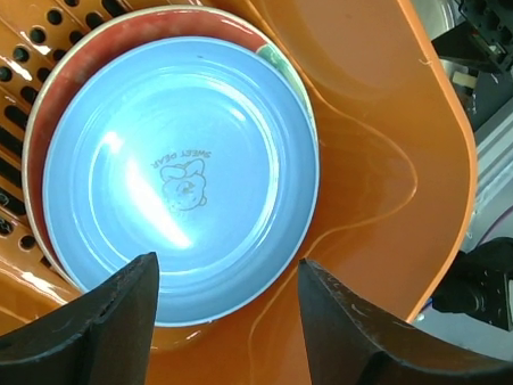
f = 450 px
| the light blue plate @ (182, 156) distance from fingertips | 179 millimetres. |
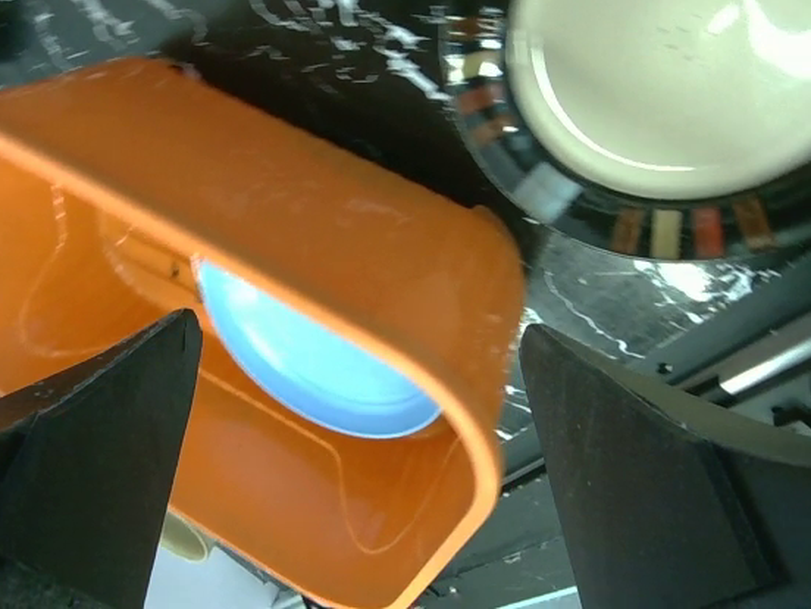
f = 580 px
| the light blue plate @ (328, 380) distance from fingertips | 314 millimetres. |
